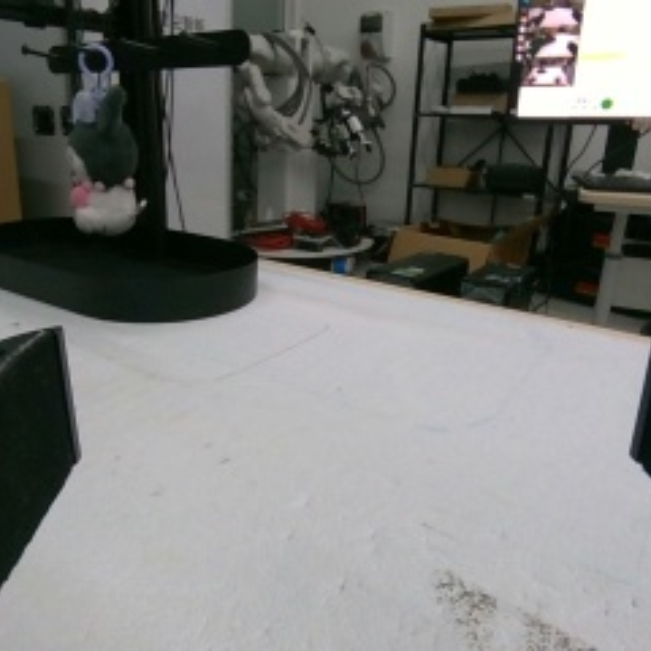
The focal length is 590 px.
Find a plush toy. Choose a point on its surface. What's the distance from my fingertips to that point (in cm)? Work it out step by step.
Where the fingertips would meet: pixel (336, 359), depth ≈ 11.2 cm
Plush toy: pixel (101, 145), depth ≈ 49.9 cm
Forward = object depth - fingertip depth = 49.9 - 11.2 = 38.7 cm
Right of the fingertips ≈ -16.8 cm
Down from the fingertips ≈ -15.9 cm
Distance = √(forward² + right² + down²) = √(38.7² + (-16.8)² + (-15.9)²) = 45.1 cm
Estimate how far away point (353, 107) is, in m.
3.122
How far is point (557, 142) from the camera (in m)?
2.856
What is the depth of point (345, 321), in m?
0.415
